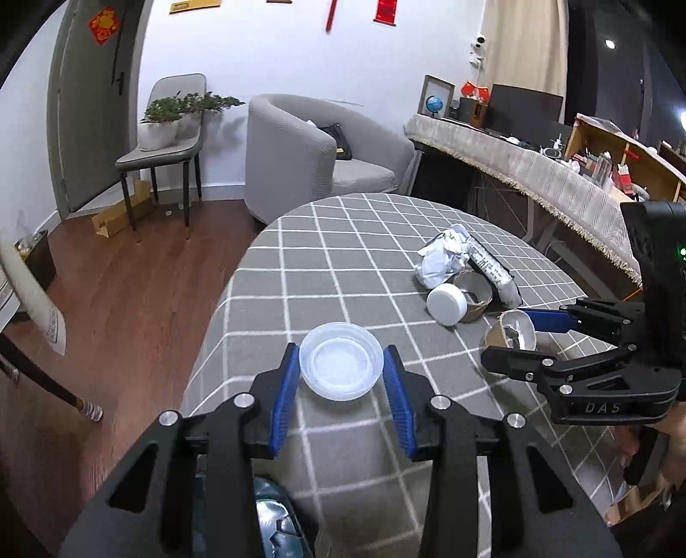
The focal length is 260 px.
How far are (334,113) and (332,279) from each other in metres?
1.353

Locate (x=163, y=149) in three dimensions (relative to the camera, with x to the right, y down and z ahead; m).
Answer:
(-0.816, -0.621, 0.894)

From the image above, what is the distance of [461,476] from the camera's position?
46 millimetres

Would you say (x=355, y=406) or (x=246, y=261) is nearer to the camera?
(x=355, y=406)

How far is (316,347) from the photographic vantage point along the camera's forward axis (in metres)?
0.131

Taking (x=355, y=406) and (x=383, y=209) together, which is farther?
(x=383, y=209)

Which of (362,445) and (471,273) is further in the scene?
(471,273)

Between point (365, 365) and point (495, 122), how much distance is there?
1848 millimetres

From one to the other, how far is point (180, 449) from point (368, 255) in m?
0.217

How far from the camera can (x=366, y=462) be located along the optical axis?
104 mm

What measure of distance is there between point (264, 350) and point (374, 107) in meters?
1.663

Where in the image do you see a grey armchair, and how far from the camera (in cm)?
(309, 159), 77.6 cm

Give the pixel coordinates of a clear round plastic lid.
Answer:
(338,374)

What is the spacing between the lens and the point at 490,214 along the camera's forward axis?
4.700 ft

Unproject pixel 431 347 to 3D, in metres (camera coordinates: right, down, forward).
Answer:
(0.062, 0.043, 0.169)

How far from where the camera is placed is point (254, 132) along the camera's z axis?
0.907 meters

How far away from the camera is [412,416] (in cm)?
7.3

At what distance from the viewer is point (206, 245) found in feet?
3.564

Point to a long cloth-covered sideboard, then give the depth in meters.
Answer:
(536, 168), 0.712 meters

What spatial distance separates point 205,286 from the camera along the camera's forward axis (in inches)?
35.02
